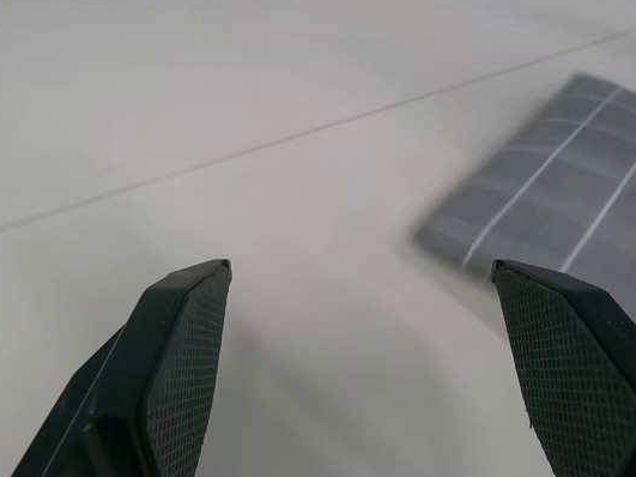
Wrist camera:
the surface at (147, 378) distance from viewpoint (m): 0.061
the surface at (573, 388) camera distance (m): 0.071
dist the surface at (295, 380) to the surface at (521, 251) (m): 0.114
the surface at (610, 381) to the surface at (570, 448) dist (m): 0.016
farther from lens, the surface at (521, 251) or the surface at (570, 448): surface at (521, 251)
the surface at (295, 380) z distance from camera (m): 0.149
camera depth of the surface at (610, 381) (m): 0.063
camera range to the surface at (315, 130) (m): 0.283
